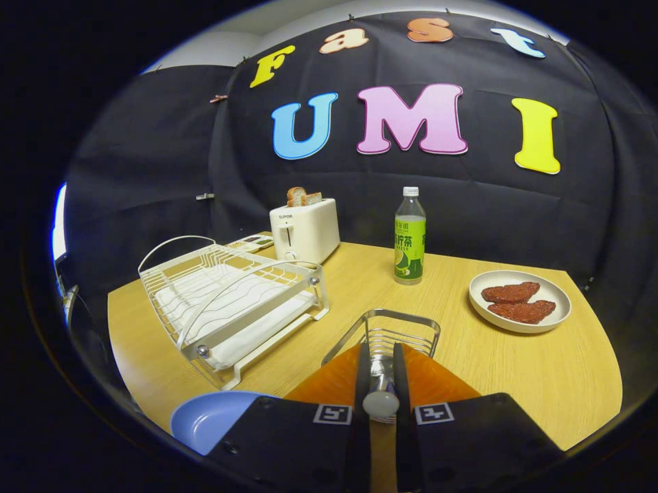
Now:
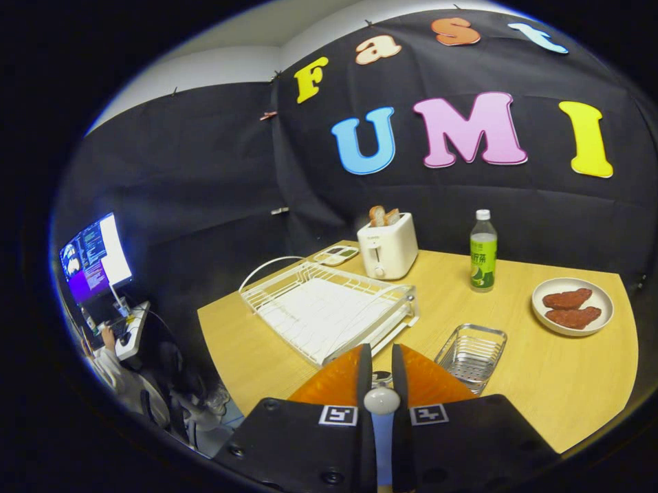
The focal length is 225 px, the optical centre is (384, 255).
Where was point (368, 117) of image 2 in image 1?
[311, 102]
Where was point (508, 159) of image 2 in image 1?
[446, 148]
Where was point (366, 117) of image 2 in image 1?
[309, 102]
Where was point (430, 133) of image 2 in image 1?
[369, 119]
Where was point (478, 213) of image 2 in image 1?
[406, 189]
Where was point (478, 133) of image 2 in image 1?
[419, 121]
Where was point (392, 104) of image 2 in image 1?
[338, 91]
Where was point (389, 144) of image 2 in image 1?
[325, 128]
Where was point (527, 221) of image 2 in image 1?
[462, 214]
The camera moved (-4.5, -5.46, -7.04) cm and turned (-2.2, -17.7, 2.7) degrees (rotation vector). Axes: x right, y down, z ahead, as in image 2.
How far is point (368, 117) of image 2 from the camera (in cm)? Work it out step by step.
Match in image 1: (311, 102)
Lens distortion: too large to triangulate
Estimated depth ~ 70.3 cm
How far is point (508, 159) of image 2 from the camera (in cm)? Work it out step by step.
Match in image 1: (446, 148)
Lens distortion: too large to triangulate
Estimated depth ~ 53.7 cm
